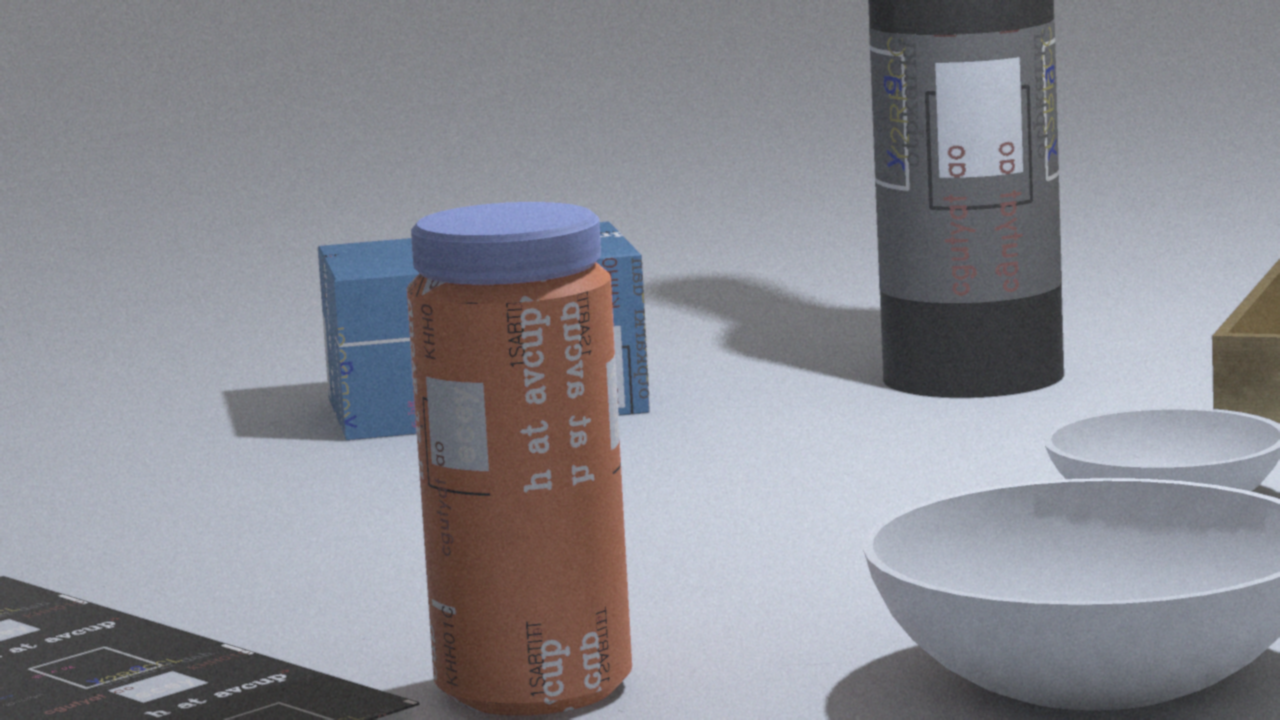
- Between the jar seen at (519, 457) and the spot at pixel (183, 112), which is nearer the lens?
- the jar seen at (519, 457)
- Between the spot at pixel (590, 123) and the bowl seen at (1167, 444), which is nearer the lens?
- the bowl seen at (1167, 444)
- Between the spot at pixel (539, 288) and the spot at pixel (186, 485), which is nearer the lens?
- the spot at pixel (539, 288)
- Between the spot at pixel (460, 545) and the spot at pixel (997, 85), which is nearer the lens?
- the spot at pixel (460, 545)
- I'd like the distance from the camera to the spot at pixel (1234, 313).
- 1.41 m
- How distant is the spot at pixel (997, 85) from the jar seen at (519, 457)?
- 0.44 m
